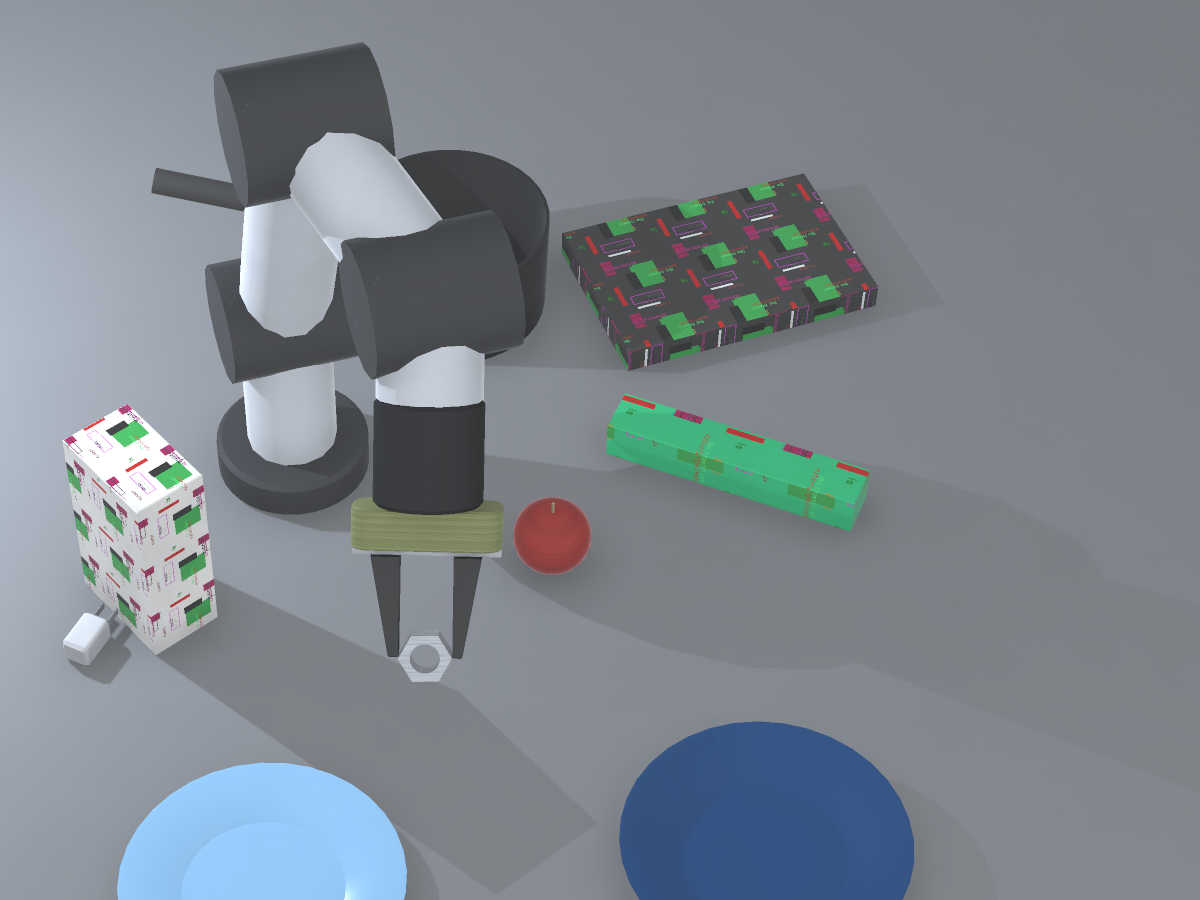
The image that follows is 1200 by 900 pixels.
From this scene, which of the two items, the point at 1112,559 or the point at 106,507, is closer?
the point at 106,507

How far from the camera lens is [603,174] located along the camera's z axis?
8.377 feet

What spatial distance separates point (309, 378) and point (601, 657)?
1.036ft

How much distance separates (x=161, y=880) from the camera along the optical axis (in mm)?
2012

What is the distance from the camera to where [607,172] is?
8.384 ft

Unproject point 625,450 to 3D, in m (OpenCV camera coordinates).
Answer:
(0.021, 0.000, 2.307)

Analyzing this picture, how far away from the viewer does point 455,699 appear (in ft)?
7.030

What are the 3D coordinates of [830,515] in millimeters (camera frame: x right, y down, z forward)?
(187, 53, 2266)

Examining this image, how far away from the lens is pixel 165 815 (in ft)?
6.704

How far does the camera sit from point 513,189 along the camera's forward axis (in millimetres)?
2429

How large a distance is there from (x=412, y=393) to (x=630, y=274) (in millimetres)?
621

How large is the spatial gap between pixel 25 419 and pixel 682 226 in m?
0.596

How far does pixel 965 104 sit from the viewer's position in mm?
2637

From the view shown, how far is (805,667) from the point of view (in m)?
2.175

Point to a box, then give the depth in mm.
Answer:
(717, 271), 2436 mm

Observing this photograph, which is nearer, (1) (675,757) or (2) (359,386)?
(1) (675,757)

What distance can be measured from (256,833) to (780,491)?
1.699 ft

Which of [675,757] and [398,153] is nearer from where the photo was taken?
[675,757]
